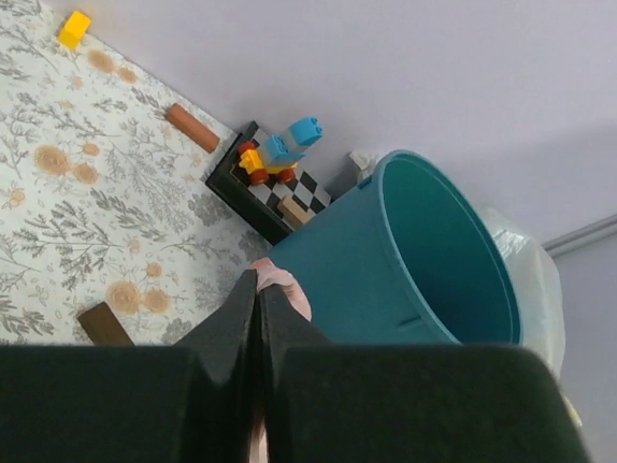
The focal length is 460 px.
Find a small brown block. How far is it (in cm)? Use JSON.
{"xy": [180, 118], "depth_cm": 69.8}
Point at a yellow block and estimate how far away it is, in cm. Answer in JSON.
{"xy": [72, 32], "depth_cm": 62.7}
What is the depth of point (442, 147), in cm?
78.8
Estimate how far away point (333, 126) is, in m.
0.77
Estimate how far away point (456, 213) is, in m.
0.58
